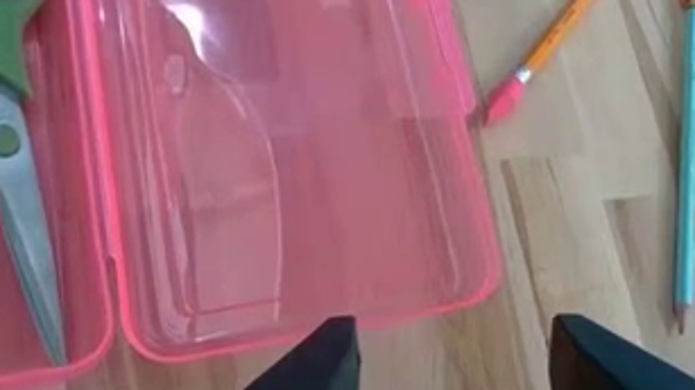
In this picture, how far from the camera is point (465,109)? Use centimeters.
Around 31.9 cm.
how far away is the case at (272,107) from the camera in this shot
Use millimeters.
It's roughly 294 mm from the lens.
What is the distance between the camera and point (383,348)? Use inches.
The depth is 10.7 in.
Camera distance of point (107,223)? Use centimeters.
Looks like 25.9 cm.
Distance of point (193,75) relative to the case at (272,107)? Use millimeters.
It's about 32 mm.
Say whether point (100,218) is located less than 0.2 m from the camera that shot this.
No.
